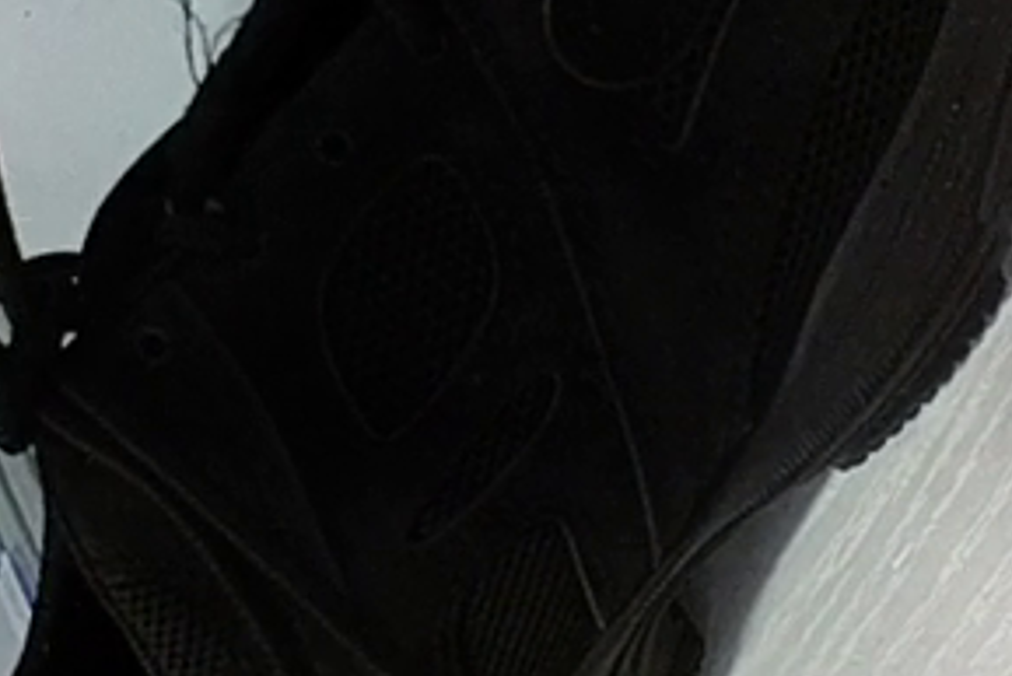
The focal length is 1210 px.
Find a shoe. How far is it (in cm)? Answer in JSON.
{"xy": [614, 152], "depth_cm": 12.9}
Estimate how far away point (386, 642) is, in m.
0.14
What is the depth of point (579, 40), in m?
0.13
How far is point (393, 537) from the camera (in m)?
0.14
